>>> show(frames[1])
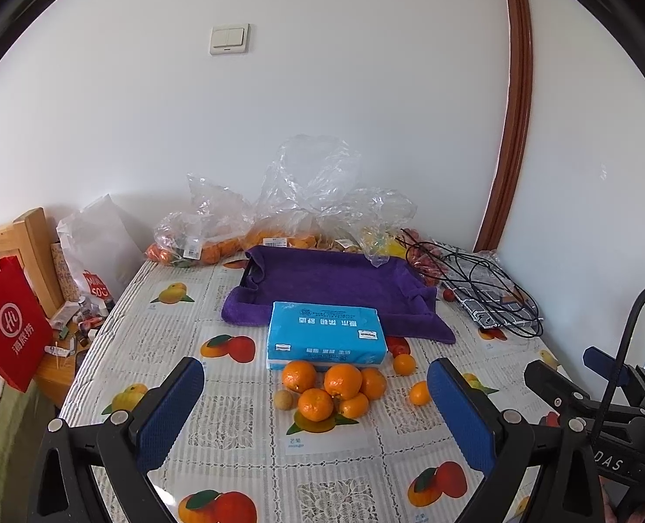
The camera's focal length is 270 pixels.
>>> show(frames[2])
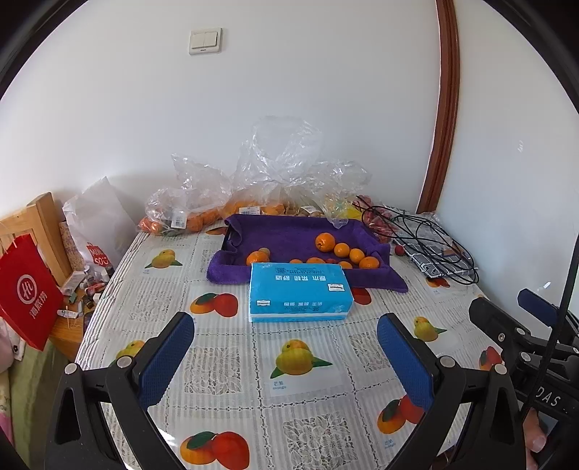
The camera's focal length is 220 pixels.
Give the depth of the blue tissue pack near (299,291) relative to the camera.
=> 31.8 cm
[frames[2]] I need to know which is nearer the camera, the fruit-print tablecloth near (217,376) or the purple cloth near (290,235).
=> the fruit-print tablecloth
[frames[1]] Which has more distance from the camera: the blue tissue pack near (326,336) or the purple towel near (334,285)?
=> the purple towel
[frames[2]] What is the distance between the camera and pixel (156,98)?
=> 43.2 cm
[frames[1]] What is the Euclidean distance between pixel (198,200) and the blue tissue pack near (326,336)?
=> 34.6 cm
